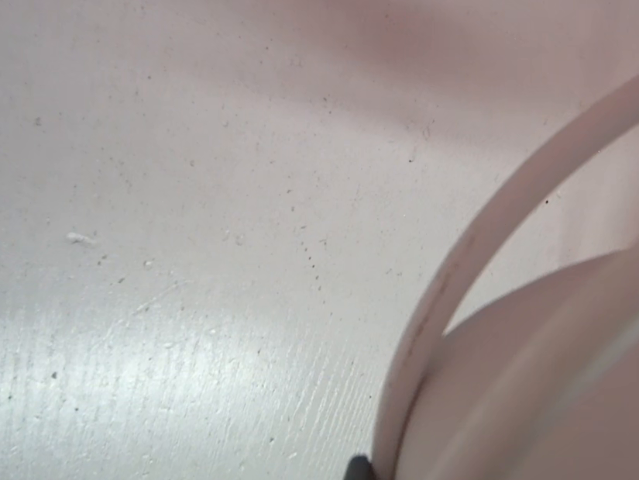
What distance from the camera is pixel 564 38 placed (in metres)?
0.210

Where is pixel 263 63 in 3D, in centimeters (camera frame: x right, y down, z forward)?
(-1.6, -5.0, 15.8)

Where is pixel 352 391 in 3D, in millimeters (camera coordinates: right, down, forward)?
(17, 62, 237)

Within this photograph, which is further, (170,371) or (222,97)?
(170,371)

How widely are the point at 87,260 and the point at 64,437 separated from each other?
0.058 m

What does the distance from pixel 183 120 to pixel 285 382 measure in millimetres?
108

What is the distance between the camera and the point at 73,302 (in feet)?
0.535

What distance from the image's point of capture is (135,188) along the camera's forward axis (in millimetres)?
157

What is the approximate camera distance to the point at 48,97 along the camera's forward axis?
0.452 ft

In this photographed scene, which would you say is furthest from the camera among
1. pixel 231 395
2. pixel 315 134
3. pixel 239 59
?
pixel 231 395

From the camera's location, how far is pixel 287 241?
0.188 m

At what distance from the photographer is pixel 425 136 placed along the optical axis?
197 millimetres

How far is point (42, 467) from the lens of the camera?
0.596 feet

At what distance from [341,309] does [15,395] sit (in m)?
0.109

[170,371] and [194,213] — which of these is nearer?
[194,213]

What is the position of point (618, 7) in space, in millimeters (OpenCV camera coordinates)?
(139, -101, 218)

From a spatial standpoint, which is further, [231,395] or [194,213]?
[231,395]

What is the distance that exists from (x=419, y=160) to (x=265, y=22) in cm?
8.0

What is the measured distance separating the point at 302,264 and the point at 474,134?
0.285 feet

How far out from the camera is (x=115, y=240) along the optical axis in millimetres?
161

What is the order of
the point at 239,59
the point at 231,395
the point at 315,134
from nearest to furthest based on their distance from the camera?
the point at 239,59
the point at 315,134
the point at 231,395

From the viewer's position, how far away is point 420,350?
0.086m
